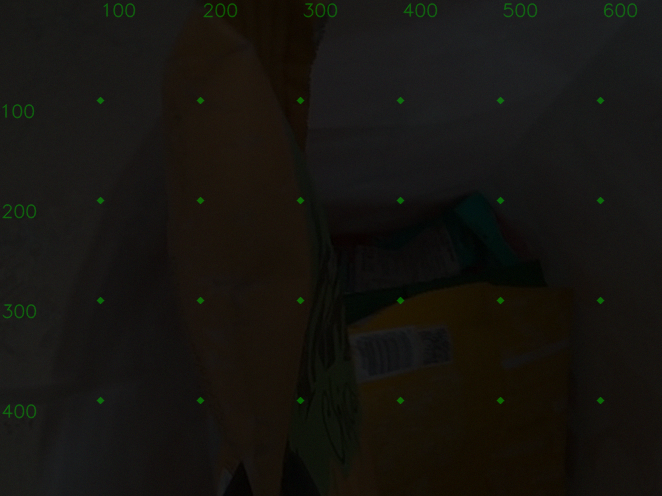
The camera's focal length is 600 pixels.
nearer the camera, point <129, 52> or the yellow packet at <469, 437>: The yellow packet at <469, 437>.
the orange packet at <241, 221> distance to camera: 3.5 in.
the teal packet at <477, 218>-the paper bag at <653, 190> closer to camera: The paper bag.
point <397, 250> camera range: 14.0 in.
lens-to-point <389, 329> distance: 9.1 in.
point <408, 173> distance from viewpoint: 10.4 in.
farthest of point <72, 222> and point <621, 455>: Point <72, 222>.
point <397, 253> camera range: 14.0 in.
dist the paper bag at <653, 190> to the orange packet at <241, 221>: 5.8 in.
